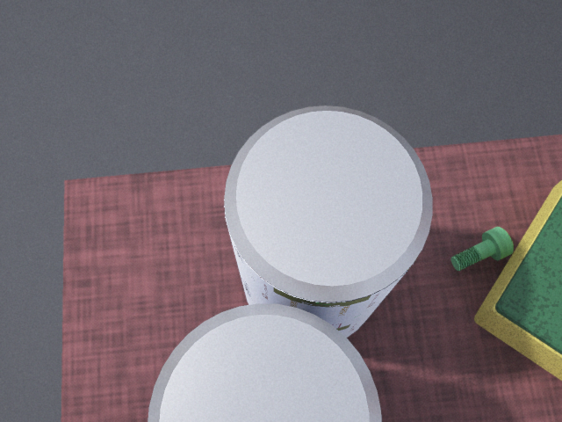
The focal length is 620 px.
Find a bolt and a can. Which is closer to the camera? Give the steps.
Bolt: pixel (488, 247), depth ≈ 30.1 cm
Can: pixel (327, 213), depth ≈ 19.0 cm
Depths: 19.0 < 30.1
Answer: can
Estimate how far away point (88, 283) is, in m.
0.307
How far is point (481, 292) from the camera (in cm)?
30.5
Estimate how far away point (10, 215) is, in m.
1.124
